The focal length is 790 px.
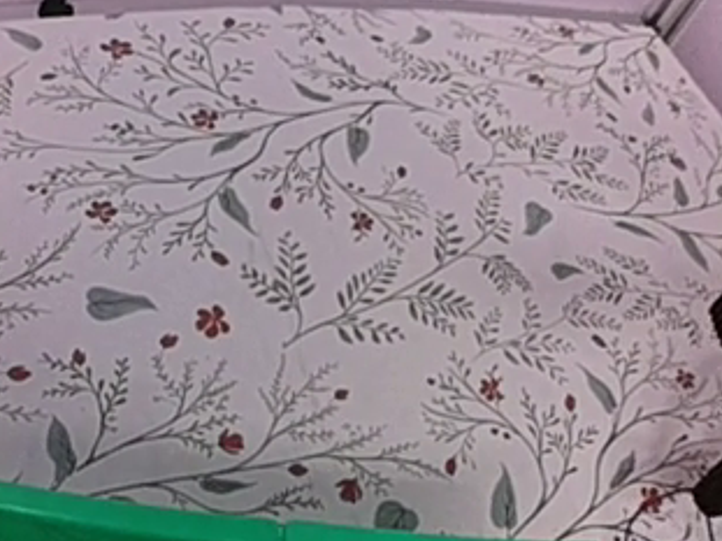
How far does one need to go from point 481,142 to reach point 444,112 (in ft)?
0.104

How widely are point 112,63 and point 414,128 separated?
0.187 m

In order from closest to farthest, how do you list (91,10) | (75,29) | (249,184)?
(249,184), (75,29), (91,10)

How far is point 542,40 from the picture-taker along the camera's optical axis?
1.984 ft

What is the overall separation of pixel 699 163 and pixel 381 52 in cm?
26.7

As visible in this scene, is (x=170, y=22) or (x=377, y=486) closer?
(x=377, y=486)

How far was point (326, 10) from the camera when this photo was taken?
531 millimetres

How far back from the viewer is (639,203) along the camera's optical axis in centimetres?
52.3

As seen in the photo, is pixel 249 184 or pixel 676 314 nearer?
pixel 249 184

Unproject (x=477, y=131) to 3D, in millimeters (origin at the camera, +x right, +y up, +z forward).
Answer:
(75, 91, 507)

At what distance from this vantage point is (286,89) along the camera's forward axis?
0.471 meters

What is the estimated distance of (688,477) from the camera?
402mm

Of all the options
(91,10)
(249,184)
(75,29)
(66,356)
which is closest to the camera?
(66,356)

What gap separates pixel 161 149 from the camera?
41.2 cm

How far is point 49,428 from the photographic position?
307mm

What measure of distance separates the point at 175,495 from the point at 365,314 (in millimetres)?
134

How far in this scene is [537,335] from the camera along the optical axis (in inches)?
16.67

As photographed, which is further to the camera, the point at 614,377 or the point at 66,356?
the point at 614,377

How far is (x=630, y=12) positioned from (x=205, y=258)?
0.541 meters

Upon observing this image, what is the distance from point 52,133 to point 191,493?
0.207 meters

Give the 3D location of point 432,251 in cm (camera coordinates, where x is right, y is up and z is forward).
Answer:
(3.9, 1.0, 43.2)

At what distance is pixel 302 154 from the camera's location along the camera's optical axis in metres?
0.443

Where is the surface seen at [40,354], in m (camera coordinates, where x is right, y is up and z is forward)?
(-0.139, -0.036, 0.324)
